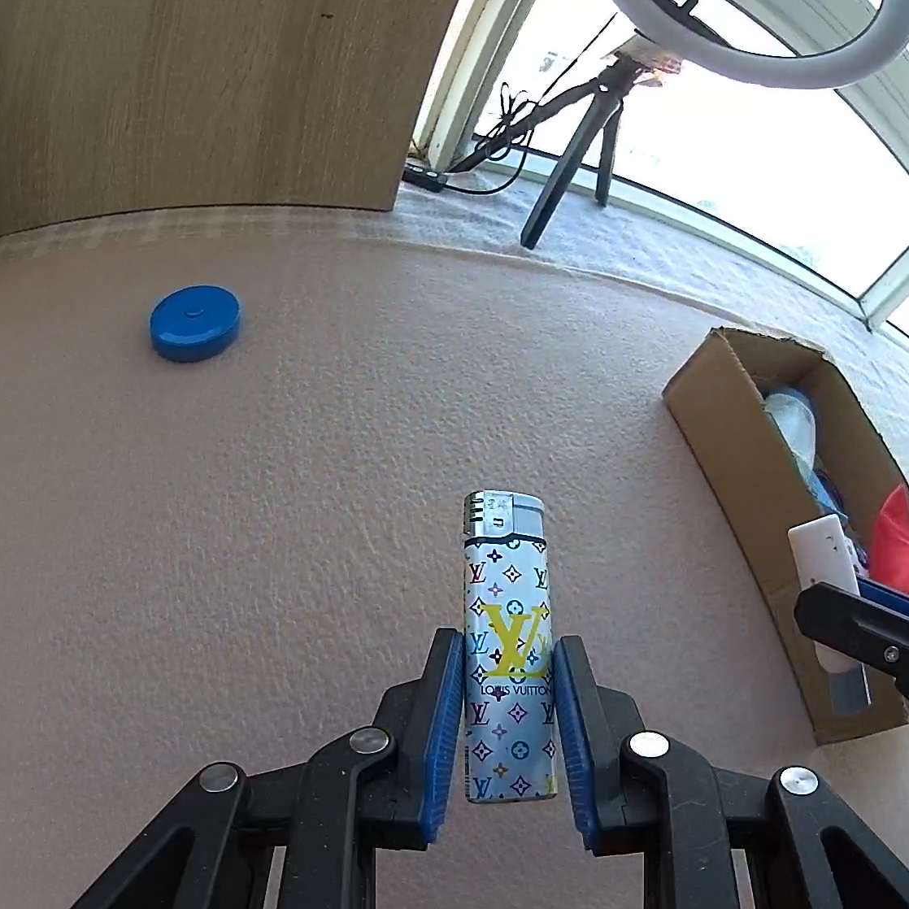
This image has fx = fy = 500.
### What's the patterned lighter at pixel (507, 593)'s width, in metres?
0.019

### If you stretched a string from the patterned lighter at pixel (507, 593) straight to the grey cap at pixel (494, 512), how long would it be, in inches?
0.8

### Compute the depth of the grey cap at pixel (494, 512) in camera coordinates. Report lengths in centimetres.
12.5

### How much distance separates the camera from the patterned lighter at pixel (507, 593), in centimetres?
11.5

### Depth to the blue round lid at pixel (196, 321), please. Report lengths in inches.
7.9

